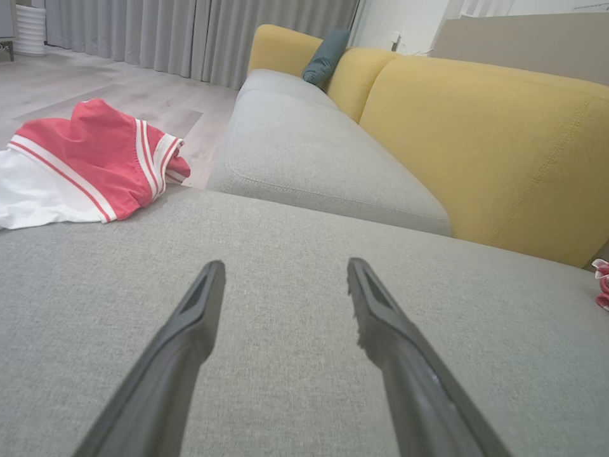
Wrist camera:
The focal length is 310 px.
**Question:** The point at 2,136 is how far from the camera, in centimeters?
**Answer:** 116 cm.

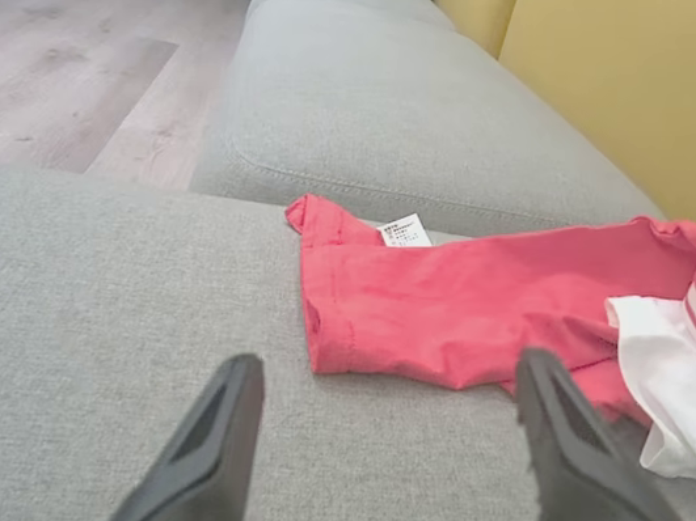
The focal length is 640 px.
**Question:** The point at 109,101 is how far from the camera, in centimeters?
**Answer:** 171 cm.

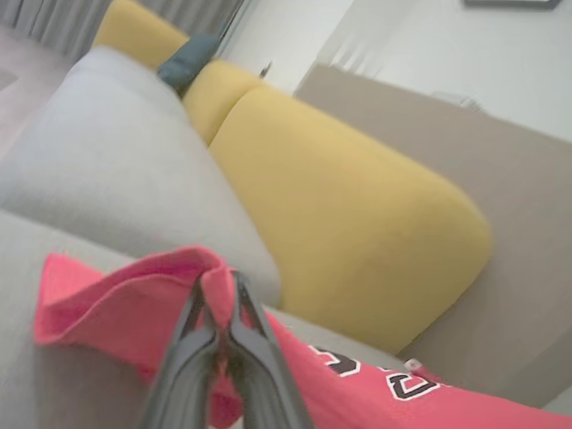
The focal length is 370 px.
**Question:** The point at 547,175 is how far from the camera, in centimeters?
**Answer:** 88 cm.

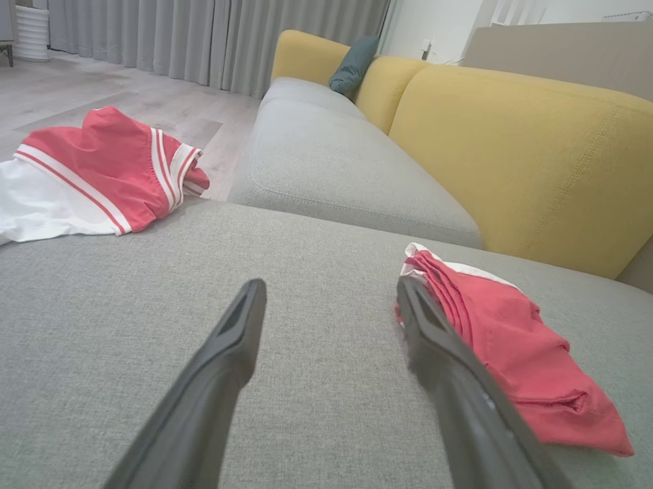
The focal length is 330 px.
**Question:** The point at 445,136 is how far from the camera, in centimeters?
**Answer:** 111 cm.

